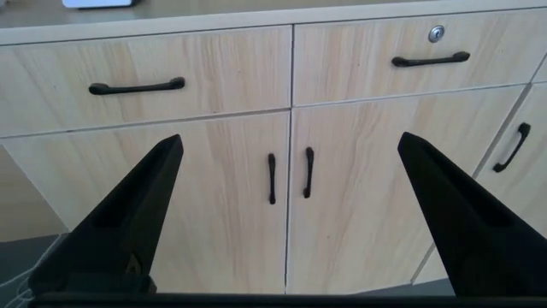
[INFO] greater camera distance (the point at 331,194, the point at 519,186): The point at 519,186
[INFO] distance from the point at 331,194 to the point at 196,40: 44 cm
[INFO] more distant: the point at 196,40 or the point at 197,263: The point at 197,263
